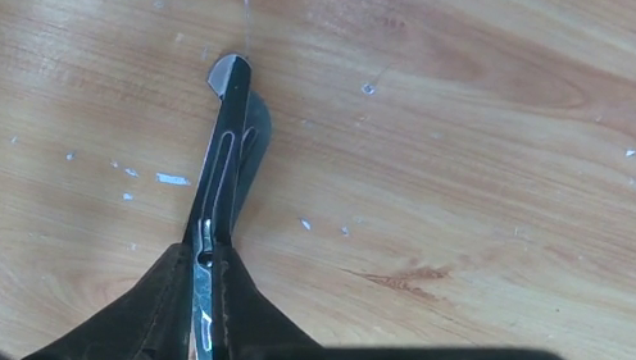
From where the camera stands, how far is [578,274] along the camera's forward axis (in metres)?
0.171

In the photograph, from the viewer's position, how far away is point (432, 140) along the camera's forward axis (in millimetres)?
144

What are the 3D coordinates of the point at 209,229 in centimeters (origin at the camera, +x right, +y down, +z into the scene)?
(-2.8, 1.3, 14.1)

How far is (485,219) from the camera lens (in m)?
0.158

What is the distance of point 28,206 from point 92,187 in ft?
0.064

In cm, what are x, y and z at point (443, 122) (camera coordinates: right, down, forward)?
(3.0, -1.4, 14.2)

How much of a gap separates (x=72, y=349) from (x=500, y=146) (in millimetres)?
114

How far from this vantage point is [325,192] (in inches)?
5.82

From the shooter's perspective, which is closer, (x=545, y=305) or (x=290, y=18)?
(x=290, y=18)

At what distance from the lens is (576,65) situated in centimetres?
13.9

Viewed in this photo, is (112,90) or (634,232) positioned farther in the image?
(634,232)

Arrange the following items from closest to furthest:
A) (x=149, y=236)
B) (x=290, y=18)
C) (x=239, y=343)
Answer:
(x=239, y=343)
(x=290, y=18)
(x=149, y=236)

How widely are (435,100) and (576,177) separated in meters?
0.045

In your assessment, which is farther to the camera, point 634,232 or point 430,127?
point 634,232

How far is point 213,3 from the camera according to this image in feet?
0.396

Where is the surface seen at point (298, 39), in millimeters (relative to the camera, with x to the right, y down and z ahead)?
(-5, -32, 127)

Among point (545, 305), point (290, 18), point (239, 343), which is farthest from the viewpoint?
point (545, 305)

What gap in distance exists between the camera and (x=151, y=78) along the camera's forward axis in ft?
0.416

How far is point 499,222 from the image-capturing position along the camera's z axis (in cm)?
15.9

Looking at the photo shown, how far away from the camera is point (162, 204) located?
0.471 ft

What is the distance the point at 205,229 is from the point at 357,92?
51mm

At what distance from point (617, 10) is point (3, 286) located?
0.173 meters
